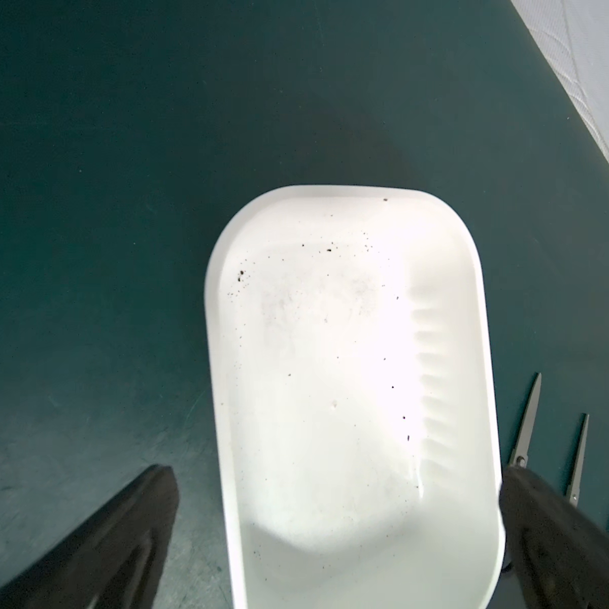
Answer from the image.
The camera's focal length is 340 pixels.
(1) how much left or right till im lined up with the storage box at (211,326)
Solution: Seen from the wrist camera, the storage box at (211,326) is offset from the fingertips by 0.056 m left.
(2) wrist camera: gripper needs up or down to point at the storage box at (211,326)?
Solution: The gripper, to aim squarely at the storage box at (211,326), must move in the image up.
(3) How far must the jaws travel forward to reach the level of the storage box at (211,326)?
Solution: Moving straight along its axis, the tool tip reaches the level of the storage box at (211,326) after 0.064 m.
